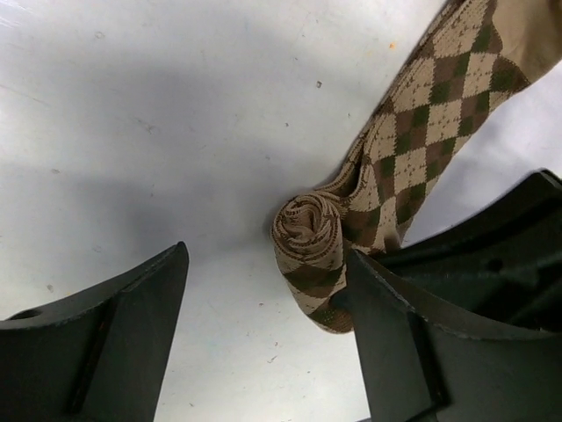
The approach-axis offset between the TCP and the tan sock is four inches.
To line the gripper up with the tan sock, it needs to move five inches right.
